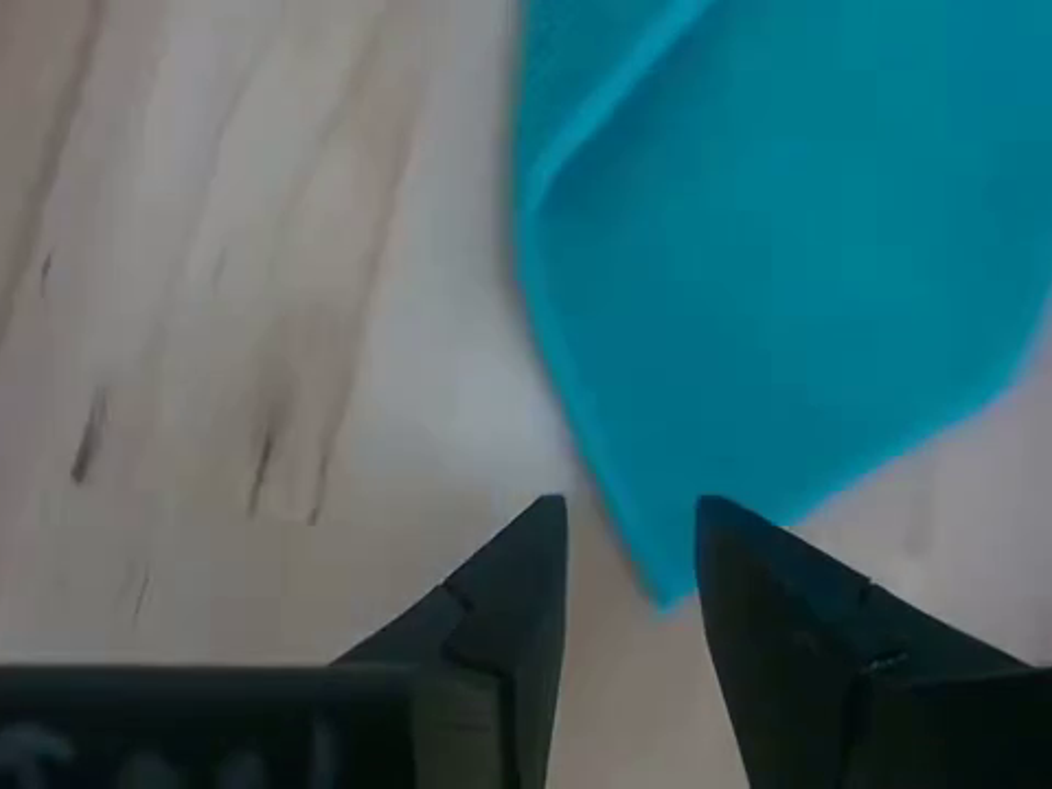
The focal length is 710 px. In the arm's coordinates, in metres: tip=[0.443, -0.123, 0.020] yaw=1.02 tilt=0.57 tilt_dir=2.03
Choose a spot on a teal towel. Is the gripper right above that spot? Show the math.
Teal towel: at (803, 161)
Going straight down, the gripper lands at: (570, 511)
Error right in the picture: about 0.053 m
Error up in the picture: about 0.077 m
Picture right, in the arm's axes = (cos(yaw), sin(yaw)) = (cos(1.02), sin(1.02)) = (0.523, 0.852)
Picture up, in the arm's axes = (-sin(yaw), cos(yaw)) = (-0.852, 0.523)
Move = error right * picture right + error up * picture up = 0.053 * (0.523, 0.852) + 0.077 * (-0.852, 0.523) = (-0.038, 0.085) m
New position = tip + move = (0.443, -0.123) + (-0.038, 0.085) = (0.405, -0.038) m
Distance to move = sqrt((-0.038)^2 + 0.085^2) = 0.093 m
Lined up (within 0.02 m)? 0.093 >= 0.02, so no
